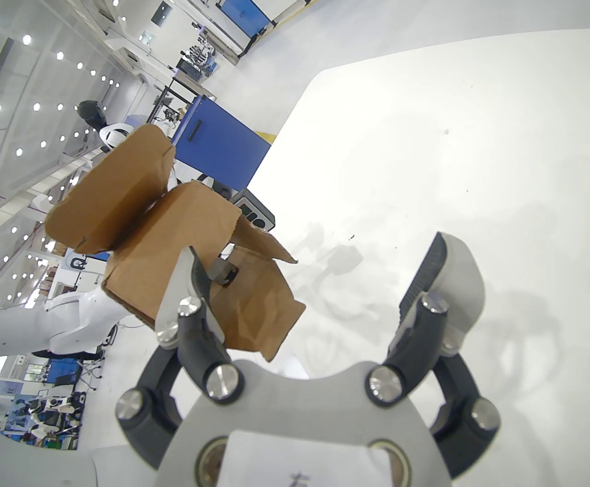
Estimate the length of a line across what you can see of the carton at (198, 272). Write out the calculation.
Actual size ≈ 14.3 cm
Opposite edges: (90, 171), (278, 348)
Size in the image = √((278 - 90)² + (348 - 171)²) = 258 px
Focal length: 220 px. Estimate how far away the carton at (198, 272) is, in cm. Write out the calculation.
Depth = focal length · actual size / size in the image = 220 · 14.3 / 258 = 12.2 cm
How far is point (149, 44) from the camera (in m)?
4.77
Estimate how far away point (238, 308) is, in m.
0.18
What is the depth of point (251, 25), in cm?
455.5
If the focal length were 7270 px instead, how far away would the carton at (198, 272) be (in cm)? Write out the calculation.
Depth = focal length · actual size / size in the image = 7270 · 14.3 / 258 = 402.9 cm
